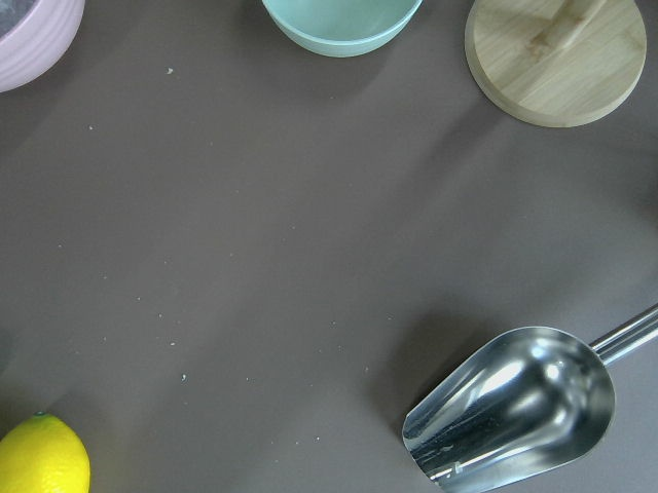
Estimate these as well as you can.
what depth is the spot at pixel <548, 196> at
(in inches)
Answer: 15.3
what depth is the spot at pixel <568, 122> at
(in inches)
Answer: 15.4
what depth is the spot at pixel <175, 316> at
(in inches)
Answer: 14.8
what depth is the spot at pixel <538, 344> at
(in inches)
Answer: 13.4
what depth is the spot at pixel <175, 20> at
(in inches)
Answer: 16.3
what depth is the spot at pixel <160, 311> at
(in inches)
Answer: 14.9
